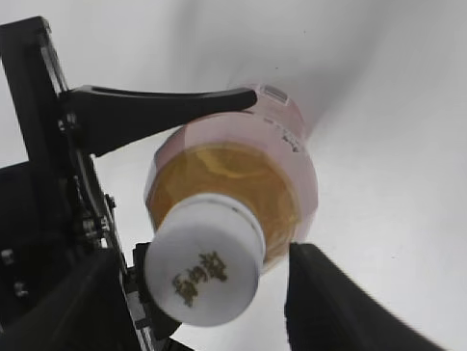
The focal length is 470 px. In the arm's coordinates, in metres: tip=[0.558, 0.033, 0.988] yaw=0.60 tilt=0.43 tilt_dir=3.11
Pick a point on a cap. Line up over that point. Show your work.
Cap: at (205, 267)
Spot straight below the gripper: (212, 270)
Error right in the image ≈ -0.002 m
Error up in the image ≈ 0.000 m
Image right, in the arm's axes = (cos(yaw), sin(yaw)) = (cos(0.60), sin(0.60)) = (0.825, 0.565)
Image up, in the arm's axes = (-sin(yaw), cos(yaw)) = (-0.565, 0.825)
Move = error right * image right + error up * image up = -0.002 * (0.825, 0.565) + 0.000 * (-0.565, 0.825) = (-0.002, -0.001) m
New position = tip + move = (0.558, 0.033) + (-0.002, -0.001) = (0.556, 0.032) m
Length of the move = sqrt((-0.002)^2 + (-0.001)^2) = 0.002 m
Already lined up (within 0.02 m)? 0.002 < 0.02, so yes
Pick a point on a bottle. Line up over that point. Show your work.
Bottle: at (283, 160)
Spot straight below the gripper: (212, 270)
Error right in the image ≈ 0.009 m
Error up in the image ≈ 0.023 m
Image right, in the arm's axes = (cos(yaw), sin(yaw)) = (cos(0.60), sin(0.60)) = (0.825, 0.565)
Image up, in the arm's axes = (-sin(yaw), cos(yaw)) = (-0.565, 0.825)
Move = error right * image right + error up * image up = 0.009 * (0.825, 0.565) + 0.023 * (-0.565, 0.825) = (-0.006, 0.024) m
New position = tip + move = (0.558, 0.033) + (-0.006, 0.024) = (0.552, 0.057) m
Length of the move = sqrt((-0.006)^2 + 0.024^2) = 0.025 m
Already lined up (within 0.02 m)? 0.025 >= 0.02, so no
